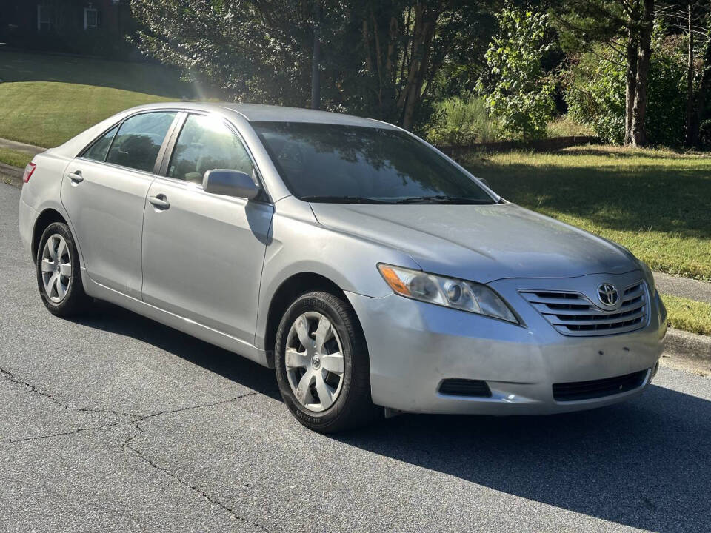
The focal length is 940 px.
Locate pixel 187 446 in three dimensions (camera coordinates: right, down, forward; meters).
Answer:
(-0.80, 0.86, 4.48)

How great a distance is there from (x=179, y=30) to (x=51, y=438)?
12777 mm

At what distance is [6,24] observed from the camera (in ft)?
173

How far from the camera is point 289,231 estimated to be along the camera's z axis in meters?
4.97

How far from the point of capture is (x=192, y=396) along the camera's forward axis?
5262 millimetres

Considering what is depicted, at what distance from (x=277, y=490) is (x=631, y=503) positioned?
5.05 ft

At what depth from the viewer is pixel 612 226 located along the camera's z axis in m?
11.4

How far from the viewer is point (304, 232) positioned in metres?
4.89

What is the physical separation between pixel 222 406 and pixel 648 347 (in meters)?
2.27

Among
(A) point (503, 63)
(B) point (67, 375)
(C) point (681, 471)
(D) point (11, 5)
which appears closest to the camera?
(C) point (681, 471)

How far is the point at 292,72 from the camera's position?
15883 mm

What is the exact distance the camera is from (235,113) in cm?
584

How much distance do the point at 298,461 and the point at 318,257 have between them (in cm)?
102

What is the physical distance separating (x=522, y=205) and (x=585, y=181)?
2.30 m

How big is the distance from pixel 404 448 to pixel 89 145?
357cm

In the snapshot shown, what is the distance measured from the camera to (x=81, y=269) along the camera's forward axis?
6.53m

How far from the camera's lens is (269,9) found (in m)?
15.6

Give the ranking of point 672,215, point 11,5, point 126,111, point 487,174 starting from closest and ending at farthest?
1. point 126,111
2. point 672,215
3. point 487,174
4. point 11,5

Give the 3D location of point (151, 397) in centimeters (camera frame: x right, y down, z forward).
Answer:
(-113, 73, 521)

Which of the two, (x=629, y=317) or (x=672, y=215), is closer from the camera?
(x=629, y=317)

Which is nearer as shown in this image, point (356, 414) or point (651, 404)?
point (356, 414)

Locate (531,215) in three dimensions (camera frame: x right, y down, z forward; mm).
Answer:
(1073, -314, 5711)

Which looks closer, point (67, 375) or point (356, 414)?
point (356, 414)
